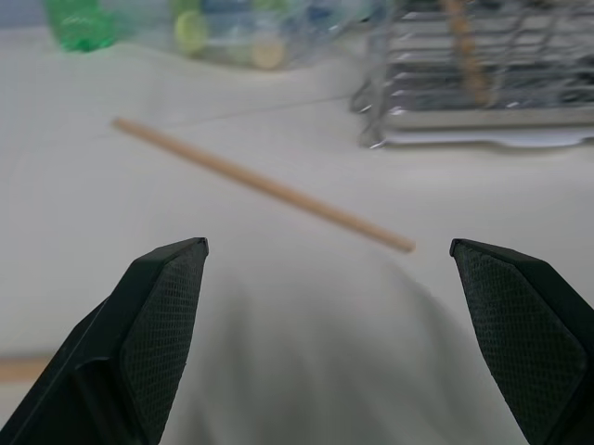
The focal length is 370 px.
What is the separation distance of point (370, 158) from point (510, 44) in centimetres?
11.0

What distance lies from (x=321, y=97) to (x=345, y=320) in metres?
0.213

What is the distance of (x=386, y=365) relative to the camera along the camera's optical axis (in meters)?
0.127

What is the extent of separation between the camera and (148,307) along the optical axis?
6.5cm

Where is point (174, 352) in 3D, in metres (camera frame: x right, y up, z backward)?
(-0.026, -0.027, -0.077)

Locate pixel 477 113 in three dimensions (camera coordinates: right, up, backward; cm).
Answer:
(10.5, 6.4, -21.3)

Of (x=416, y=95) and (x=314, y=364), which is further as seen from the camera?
(x=416, y=95)

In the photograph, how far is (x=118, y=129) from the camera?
26.6 centimetres

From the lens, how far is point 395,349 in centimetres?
13.1

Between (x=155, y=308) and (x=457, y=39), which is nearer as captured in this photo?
(x=155, y=308)

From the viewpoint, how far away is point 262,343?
0.134 m

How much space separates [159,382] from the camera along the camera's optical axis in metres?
0.069

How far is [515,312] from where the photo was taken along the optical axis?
2.88 inches

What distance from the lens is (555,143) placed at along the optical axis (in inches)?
8.90

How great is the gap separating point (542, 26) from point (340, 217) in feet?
0.563

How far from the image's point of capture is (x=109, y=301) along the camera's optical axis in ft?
0.215

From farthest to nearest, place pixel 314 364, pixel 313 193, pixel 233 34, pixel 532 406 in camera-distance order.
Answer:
pixel 233 34 > pixel 313 193 > pixel 314 364 > pixel 532 406

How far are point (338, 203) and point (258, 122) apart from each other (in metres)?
0.108

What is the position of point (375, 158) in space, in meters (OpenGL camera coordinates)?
(0.050, 0.042, -0.235)

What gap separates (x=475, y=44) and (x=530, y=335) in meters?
0.215

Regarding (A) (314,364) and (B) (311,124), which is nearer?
(A) (314,364)

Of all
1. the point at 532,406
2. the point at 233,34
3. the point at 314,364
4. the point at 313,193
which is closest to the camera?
the point at 532,406

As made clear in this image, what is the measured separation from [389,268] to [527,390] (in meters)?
0.093
